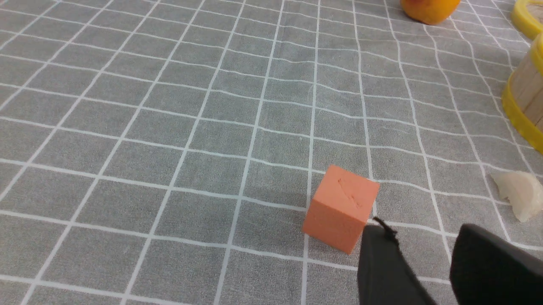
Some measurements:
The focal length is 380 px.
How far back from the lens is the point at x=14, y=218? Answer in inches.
8.8
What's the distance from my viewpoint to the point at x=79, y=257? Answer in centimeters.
21.4
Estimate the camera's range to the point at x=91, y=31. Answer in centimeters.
38.2
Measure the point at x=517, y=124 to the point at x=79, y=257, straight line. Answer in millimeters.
391
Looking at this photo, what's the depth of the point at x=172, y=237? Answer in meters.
0.233
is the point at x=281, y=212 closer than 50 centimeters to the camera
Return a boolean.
True
